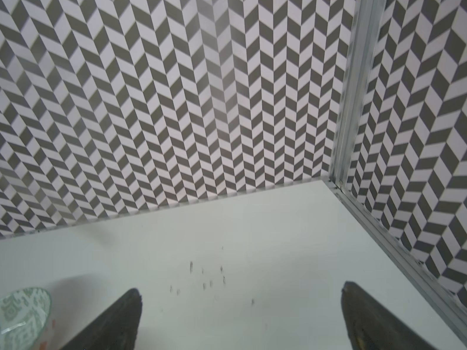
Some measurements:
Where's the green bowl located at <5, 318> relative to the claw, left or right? left
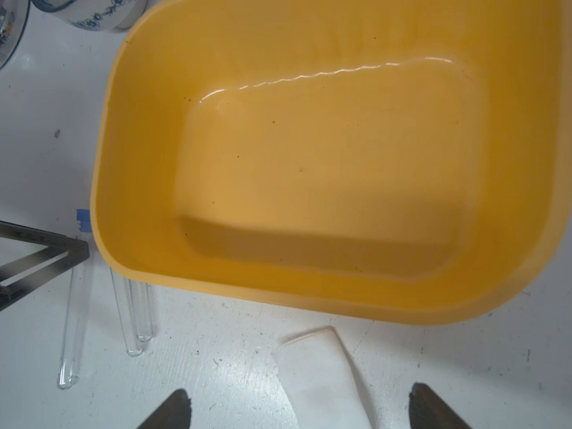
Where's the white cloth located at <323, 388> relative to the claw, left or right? right
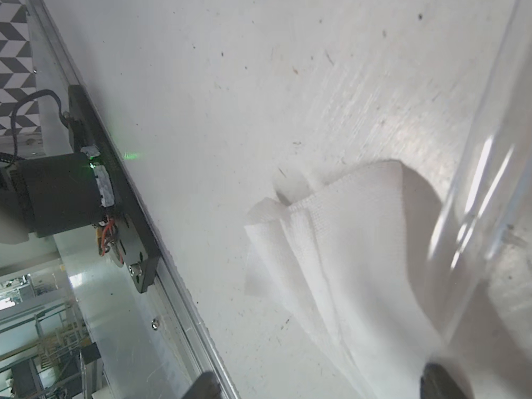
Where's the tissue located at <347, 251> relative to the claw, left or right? right
